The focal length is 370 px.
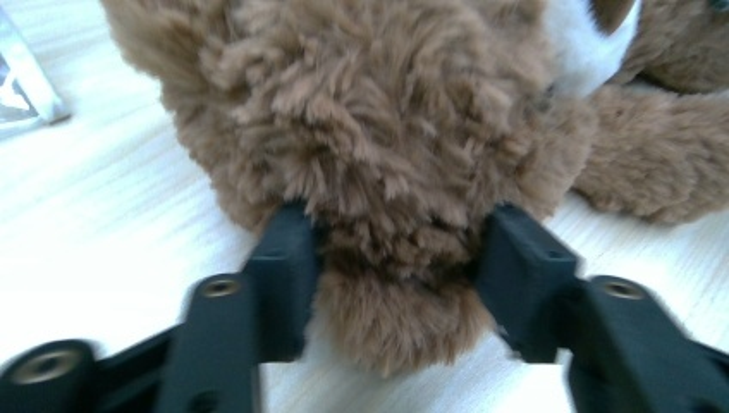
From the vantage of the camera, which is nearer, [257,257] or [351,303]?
[257,257]

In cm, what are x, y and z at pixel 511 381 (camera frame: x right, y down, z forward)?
(5.0, 6.0, 12.7)

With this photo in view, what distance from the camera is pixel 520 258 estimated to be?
0.251 feet

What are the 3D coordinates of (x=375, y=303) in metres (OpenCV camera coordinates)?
(0.003, 0.025, 0.096)

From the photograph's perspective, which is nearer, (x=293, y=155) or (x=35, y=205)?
(x=293, y=155)

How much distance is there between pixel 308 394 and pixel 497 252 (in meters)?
0.08

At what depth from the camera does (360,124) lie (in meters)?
0.08

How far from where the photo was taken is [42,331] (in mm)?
121

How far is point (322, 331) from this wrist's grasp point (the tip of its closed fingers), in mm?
40

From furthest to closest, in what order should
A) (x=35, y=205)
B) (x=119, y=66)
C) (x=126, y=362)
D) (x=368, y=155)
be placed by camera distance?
1. (x=119, y=66)
2. (x=35, y=205)
3. (x=368, y=155)
4. (x=126, y=362)

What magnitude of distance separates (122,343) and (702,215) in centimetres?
23.4

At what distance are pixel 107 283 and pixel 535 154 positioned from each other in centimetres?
14.5

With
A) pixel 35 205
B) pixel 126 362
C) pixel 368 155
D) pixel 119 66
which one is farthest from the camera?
pixel 119 66

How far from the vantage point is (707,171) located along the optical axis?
146 mm

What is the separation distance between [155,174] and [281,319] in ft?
0.39

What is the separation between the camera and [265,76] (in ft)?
0.27

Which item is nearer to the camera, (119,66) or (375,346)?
(375,346)

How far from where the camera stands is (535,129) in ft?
0.29

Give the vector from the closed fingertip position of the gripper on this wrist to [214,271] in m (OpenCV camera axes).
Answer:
(-0.066, 0.016, 0.025)

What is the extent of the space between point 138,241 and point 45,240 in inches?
1.30

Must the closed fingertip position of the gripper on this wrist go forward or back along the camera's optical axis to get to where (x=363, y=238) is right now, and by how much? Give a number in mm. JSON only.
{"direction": "back", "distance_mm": 24}

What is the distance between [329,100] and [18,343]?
0.13 m

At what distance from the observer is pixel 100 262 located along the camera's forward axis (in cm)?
13.6

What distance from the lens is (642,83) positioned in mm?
233

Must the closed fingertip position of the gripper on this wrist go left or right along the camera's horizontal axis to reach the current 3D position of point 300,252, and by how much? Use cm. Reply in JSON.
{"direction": "left", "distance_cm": 2.3}

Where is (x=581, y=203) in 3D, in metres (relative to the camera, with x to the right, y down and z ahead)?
(0.103, -0.001, 0.177)

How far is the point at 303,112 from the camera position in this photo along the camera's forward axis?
0.262 ft
